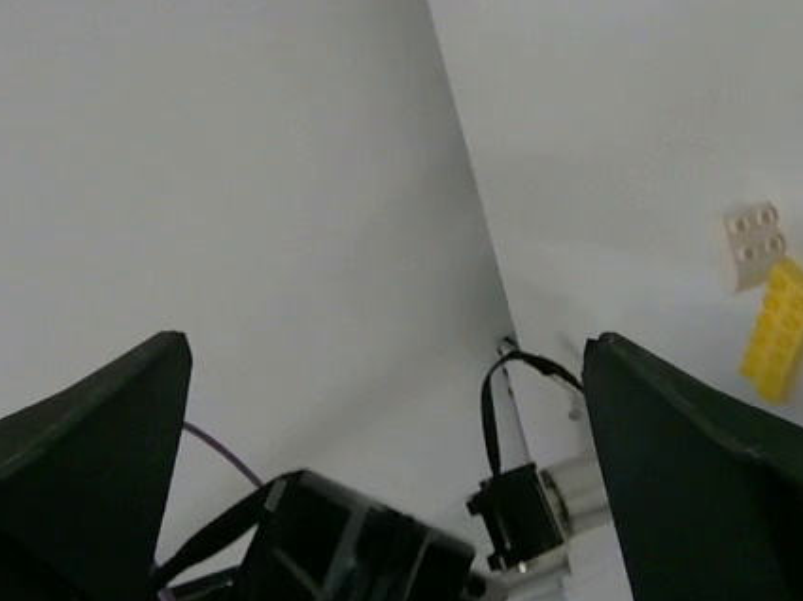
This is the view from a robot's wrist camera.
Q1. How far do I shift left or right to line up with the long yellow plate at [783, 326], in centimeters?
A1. right by 21.4 cm

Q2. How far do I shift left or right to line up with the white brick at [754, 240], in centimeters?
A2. right by 19.6 cm

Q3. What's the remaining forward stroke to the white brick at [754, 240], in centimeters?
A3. 17.7 cm

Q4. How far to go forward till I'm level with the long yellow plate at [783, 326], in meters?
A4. 0.145 m

